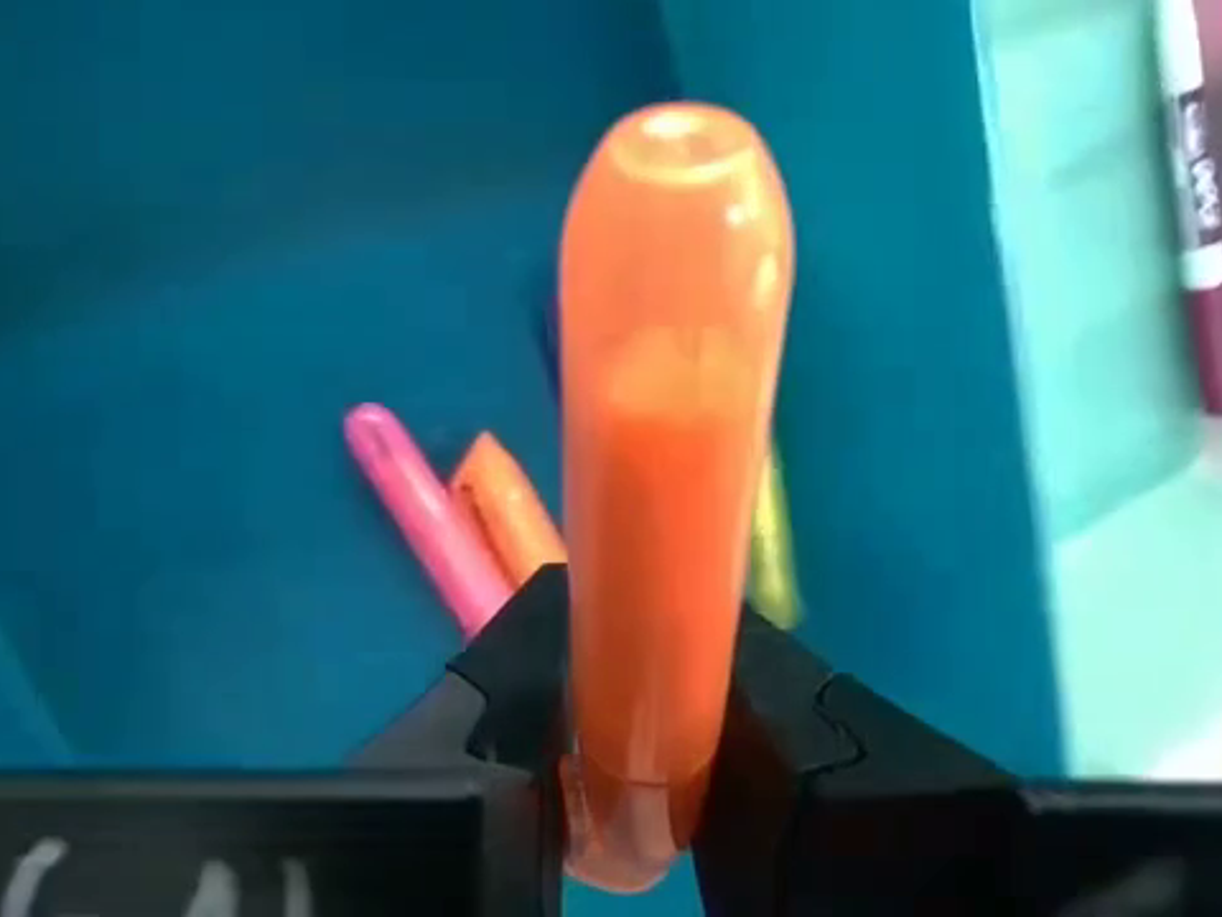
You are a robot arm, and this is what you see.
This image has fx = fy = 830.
Suppose the photo is turned upside down. Does the pink marker near [459, 564] end up nearer the bottom than the orange marker near [675, 258]?
Answer: no
To bring the pink marker near [459, 564] toward the orange marker near [675, 258], should the gripper drag it leftward in the image?
Answer: no
If a spotlight sweeping sideways lit the orange marker near [675, 258] first and then the pink marker near [459, 564], which way was it moving, left or right?
Answer: left
